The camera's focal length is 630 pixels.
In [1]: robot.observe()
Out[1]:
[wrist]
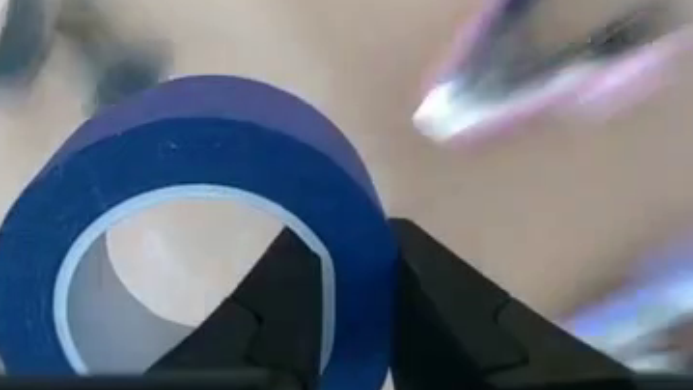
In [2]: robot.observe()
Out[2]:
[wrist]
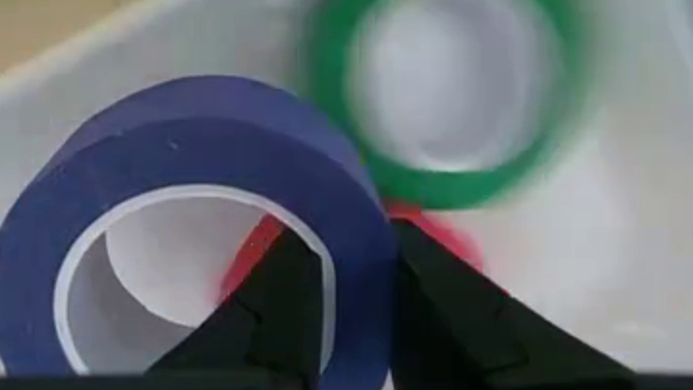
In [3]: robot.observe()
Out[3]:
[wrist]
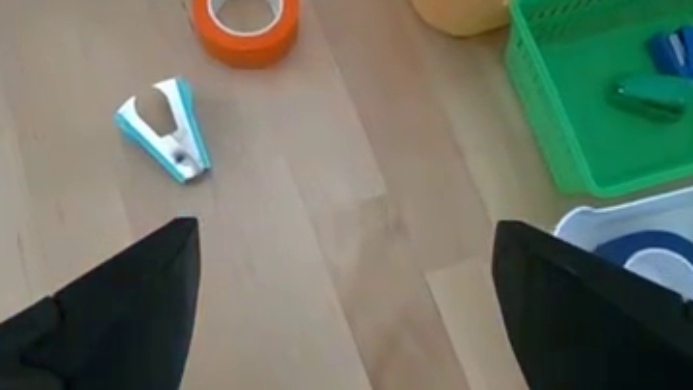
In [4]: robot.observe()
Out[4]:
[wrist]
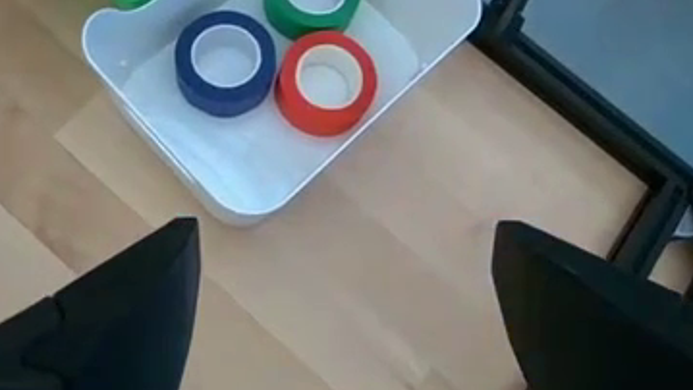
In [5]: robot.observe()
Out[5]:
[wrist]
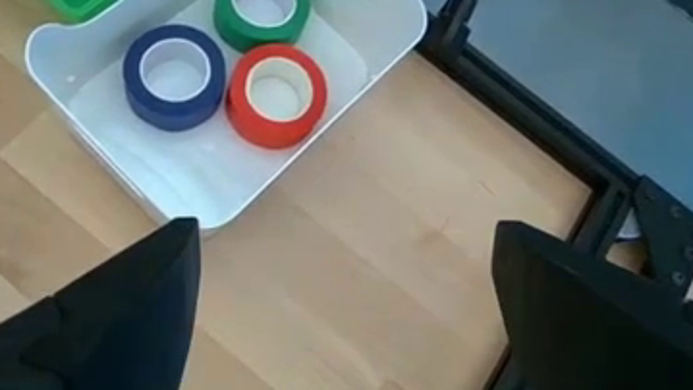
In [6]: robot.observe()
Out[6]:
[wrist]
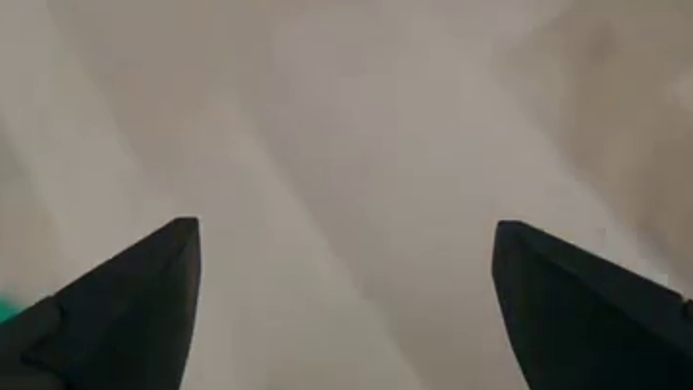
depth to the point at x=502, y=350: 23cm
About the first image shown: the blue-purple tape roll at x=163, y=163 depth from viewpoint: 9cm
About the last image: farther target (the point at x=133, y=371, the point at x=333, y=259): the point at x=333, y=259
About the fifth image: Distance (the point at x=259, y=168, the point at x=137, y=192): 9cm
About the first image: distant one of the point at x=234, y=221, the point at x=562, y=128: the point at x=234, y=221
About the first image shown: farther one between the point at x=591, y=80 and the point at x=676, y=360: the point at x=676, y=360
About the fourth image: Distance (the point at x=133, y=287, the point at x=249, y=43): 32cm
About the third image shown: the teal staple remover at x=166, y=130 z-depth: 35cm
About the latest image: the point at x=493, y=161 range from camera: 25cm
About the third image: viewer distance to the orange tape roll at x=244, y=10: 37cm
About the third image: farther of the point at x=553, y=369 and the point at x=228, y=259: the point at x=228, y=259
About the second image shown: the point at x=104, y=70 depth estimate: 14cm
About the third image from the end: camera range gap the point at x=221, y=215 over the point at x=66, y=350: 30cm
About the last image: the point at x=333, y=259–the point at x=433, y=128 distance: 7cm
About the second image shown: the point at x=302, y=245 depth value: 9cm
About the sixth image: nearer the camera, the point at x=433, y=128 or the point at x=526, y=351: the point at x=526, y=351
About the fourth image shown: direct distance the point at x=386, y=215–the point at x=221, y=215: 10cm
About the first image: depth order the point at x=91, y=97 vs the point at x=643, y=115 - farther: the point at x=91, y=97
